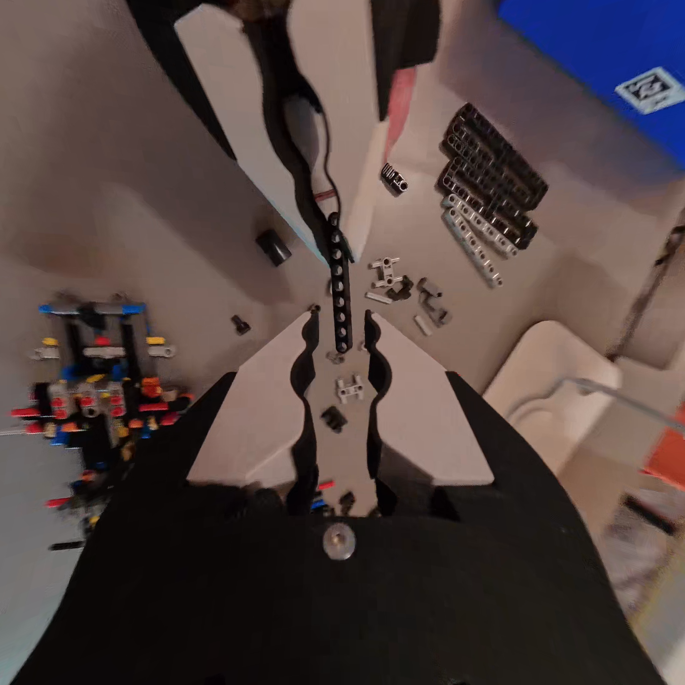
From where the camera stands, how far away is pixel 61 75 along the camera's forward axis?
16.8cm

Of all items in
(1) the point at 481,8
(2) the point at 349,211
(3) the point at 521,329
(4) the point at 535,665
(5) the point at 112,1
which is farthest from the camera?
(3) the point at 521,329

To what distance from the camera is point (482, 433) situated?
74 mm

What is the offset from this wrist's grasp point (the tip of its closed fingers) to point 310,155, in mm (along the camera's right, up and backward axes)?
(-21, 109, -38)

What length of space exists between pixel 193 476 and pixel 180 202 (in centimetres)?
20.0

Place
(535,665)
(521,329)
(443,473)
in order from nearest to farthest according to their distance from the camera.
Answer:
(535,665) → (443,473) → (521,329)

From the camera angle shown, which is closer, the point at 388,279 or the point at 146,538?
the point at 146,538

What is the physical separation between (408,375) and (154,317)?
202 mm

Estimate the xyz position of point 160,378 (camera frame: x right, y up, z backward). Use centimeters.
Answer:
(-14.2, -2.8, -22.4)

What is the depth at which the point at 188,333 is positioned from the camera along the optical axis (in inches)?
8.67

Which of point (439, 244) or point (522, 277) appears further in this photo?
point (522, 277)

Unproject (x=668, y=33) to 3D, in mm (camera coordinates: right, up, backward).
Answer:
(204, 193, -179)

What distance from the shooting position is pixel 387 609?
0.138 ft

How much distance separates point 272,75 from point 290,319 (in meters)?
0.155

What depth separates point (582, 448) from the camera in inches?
14.47

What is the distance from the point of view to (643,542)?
1.985 meters

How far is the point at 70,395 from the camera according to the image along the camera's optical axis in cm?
18.4

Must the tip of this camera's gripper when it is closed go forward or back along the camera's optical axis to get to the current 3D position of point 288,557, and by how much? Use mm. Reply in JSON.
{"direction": "back", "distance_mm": 105}

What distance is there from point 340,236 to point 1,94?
0.216 meters

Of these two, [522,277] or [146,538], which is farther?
[522,277]

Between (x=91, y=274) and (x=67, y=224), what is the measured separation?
3.2cm

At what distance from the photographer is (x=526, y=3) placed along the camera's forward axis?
0.193m

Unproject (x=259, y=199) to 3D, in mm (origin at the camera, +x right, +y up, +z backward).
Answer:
(-60, 103, -208)

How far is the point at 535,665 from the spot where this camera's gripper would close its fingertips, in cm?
13.1

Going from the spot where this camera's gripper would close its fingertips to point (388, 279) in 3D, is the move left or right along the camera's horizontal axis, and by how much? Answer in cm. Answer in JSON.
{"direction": "right", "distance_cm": 3.8}

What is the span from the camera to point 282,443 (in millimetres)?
70

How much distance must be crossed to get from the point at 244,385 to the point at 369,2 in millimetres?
115
